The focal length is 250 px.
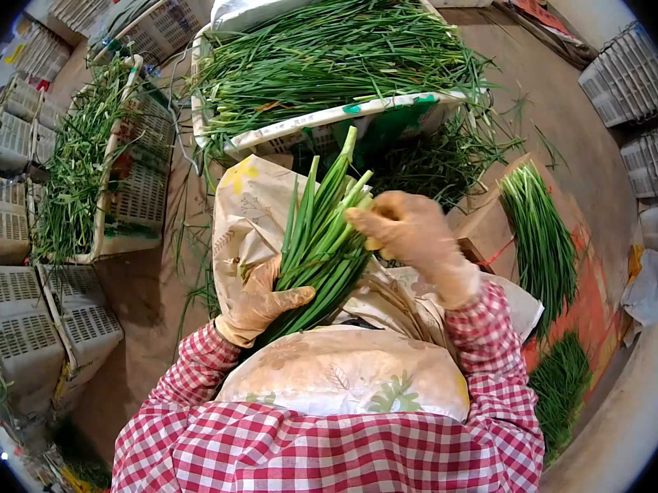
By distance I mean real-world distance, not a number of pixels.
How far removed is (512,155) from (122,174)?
1355mm

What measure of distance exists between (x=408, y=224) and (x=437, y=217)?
0.107ft

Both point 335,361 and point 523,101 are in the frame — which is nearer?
point 335,361

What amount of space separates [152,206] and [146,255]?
19.5 centimetres

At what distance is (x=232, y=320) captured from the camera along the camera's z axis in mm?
286

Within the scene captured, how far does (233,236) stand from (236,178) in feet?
0.294

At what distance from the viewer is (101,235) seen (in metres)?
0.453

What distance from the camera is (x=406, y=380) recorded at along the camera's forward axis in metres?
0.191

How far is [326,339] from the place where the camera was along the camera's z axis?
0.857 feet

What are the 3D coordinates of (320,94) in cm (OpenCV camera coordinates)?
(-1.7, -30.0, 43.3)

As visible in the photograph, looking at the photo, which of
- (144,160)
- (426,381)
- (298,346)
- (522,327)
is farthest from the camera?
(144,160)

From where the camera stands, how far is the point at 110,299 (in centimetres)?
78.3

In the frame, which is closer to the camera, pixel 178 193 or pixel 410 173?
pixel 410 173

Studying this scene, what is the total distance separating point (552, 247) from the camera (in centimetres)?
43.0

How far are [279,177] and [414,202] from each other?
0.240 metres

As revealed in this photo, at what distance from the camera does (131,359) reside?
0.814 m

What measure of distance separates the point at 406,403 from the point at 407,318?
0.607ft

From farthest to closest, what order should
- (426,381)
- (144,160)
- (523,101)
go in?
(523,101), (144,160), (426,381)

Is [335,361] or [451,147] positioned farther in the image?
[451,147]

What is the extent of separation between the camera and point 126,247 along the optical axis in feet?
1.960

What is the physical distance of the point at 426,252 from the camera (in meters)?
0.223

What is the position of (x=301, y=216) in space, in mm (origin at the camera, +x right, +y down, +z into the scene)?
(-32, -35, 292)

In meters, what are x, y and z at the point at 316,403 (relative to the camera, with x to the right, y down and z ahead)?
(-0.010, 0.129, 0.178)
